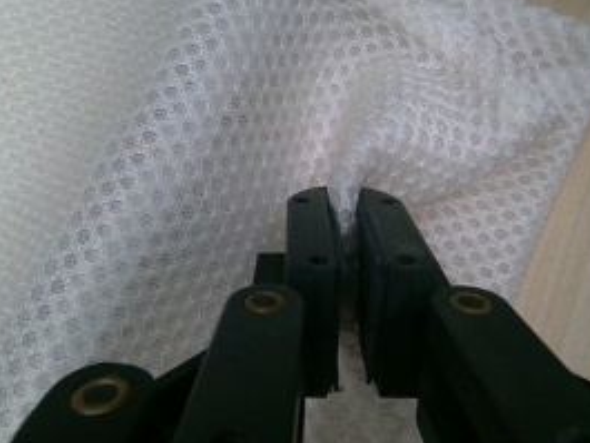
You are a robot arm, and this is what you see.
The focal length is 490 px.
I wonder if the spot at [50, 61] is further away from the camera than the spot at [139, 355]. Yes
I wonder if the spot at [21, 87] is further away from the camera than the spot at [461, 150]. Yes
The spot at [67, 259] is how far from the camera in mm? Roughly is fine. Approx. 89 mm
